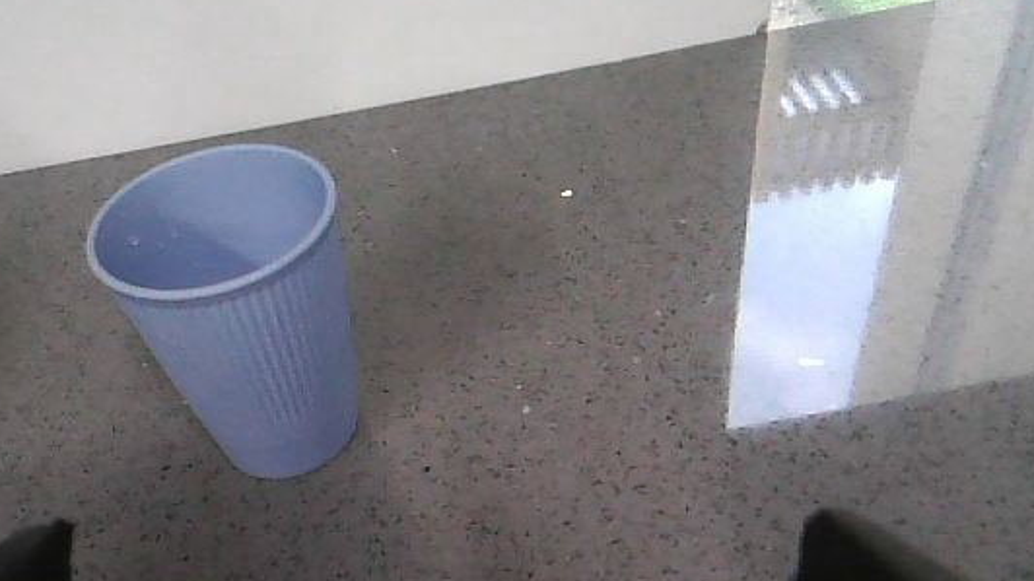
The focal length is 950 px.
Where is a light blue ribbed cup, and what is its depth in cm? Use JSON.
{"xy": [216, 249], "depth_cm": 35.1}
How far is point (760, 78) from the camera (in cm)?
52.5
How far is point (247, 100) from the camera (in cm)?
54.3
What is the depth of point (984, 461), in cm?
33.0
